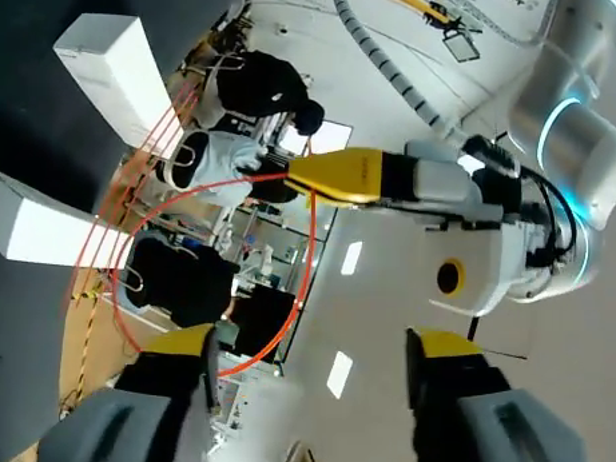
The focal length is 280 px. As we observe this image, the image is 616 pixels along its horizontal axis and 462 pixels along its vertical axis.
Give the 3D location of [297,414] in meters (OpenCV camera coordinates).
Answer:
(-0.199, 3.238, 4.188)

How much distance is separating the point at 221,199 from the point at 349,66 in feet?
7.09

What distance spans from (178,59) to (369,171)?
565 millimetres

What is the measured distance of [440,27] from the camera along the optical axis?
1347 mm

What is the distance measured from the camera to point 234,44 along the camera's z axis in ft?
7.01

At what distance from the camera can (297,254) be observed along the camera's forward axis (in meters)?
6.08

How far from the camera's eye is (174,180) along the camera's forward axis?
4.313ft

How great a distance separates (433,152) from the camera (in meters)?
0.15

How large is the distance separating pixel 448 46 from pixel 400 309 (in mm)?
2519

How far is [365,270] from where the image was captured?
13.819ft

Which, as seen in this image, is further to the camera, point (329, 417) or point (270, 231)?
point (270, 231)

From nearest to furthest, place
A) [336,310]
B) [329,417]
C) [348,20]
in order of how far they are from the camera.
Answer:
[348,20], [329,417], [336,310]

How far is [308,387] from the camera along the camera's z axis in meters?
4.27

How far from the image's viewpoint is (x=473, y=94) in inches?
90.89

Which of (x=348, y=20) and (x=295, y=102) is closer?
(x=348, y=20)

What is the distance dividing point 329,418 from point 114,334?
2.76 m

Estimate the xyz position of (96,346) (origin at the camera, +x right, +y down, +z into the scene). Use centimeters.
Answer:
(-182.6, 104.8, 178.7)

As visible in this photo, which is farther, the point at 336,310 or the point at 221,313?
the point at 336,310

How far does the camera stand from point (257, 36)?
2.47 m

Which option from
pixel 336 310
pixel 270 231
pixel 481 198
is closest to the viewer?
pixel 481 198

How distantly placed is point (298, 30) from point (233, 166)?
193.5cm

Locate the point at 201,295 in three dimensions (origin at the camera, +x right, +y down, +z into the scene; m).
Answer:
(-0.563, 0.349, 1.392)

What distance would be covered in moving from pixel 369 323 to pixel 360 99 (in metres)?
2.79
